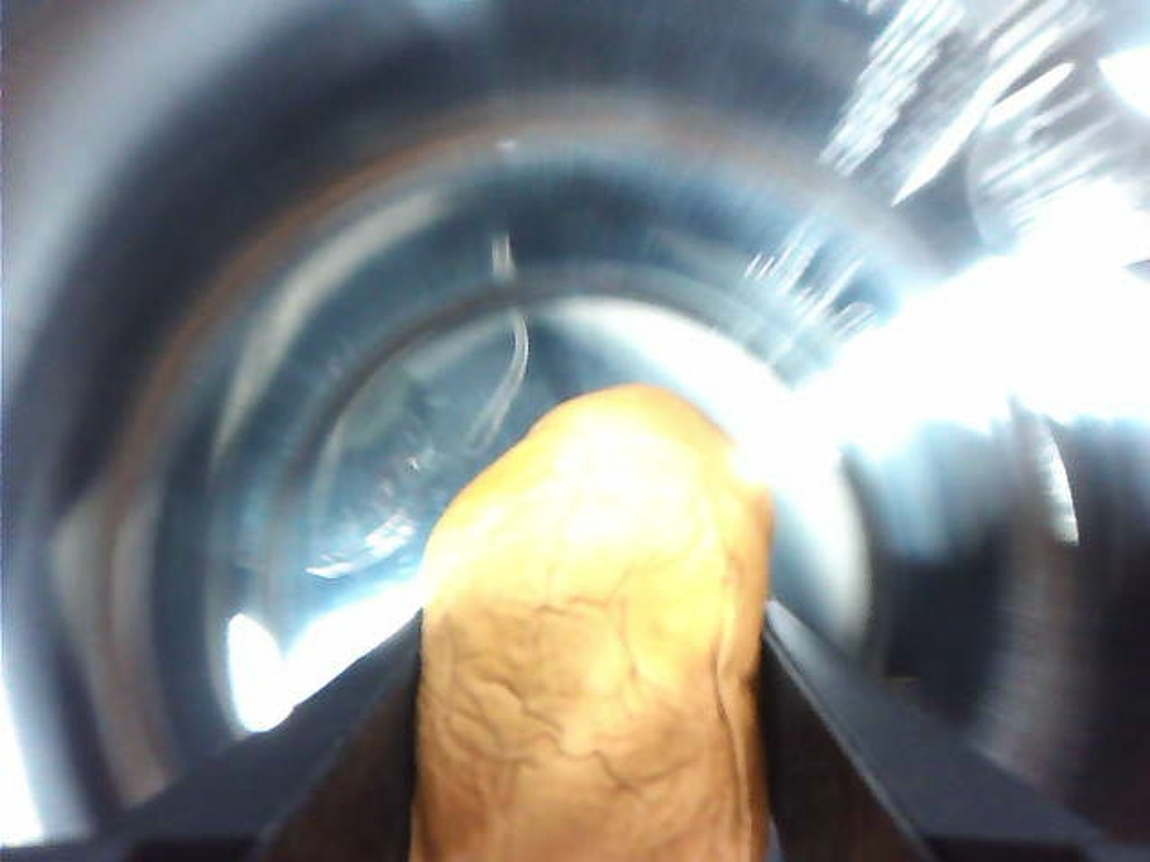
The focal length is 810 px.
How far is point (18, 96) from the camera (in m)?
0.112
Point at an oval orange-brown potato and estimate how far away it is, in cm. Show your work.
Location: (597, 566)
Opposite edges: (425, 622), (761, 628)
Span in the image = sqrt((761 - 425)^2 + (628 - 622)^2) = 336 px
True span: about 4.3 cm
Depth = focal length * true span / span in the image = 810 * 4.3 / 336 = 10.4 cm
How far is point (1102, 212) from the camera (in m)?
0.113
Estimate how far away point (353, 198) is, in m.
0.159
